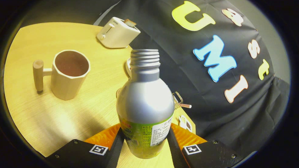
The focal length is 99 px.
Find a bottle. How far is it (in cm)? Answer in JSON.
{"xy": [144, 105], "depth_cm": 8.2}
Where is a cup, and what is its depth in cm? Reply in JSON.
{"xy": [70, 73], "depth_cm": 21.3}
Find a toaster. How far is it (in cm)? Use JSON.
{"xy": [117, 33], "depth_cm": 40.8}
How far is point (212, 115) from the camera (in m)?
0.717
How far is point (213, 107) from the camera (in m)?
0.700
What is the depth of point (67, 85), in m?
0.144
